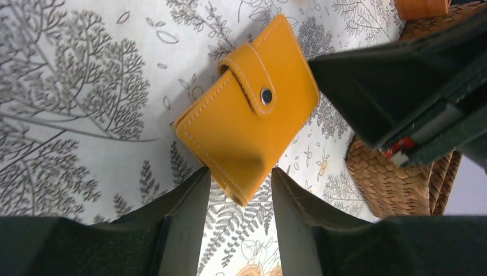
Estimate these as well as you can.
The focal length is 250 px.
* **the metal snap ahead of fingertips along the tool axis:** 3.1 centimetres
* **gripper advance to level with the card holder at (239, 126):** 1.3 centimetres
